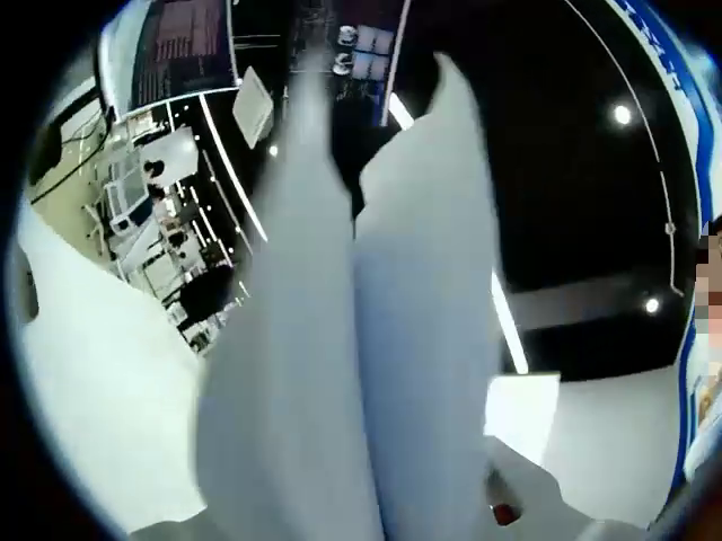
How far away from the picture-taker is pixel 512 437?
182.3 cm

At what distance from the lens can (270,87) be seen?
2002 millimetres

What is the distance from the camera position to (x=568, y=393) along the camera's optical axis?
1817 millimetres

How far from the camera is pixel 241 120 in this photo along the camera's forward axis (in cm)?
240.0

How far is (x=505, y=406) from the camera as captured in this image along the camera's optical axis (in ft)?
7.398

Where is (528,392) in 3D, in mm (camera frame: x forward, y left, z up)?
(2215, -1771, -1476)

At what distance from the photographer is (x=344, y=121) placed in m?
0.571

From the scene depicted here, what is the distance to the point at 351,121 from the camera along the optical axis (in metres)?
0.576

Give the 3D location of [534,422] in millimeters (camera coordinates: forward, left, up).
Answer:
(1825, -1666, -1660)

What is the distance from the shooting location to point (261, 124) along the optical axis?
227.6cm

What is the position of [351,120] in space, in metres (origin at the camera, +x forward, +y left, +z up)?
(0.575, 0.089, 0.430)

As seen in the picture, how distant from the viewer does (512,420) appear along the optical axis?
2.020m
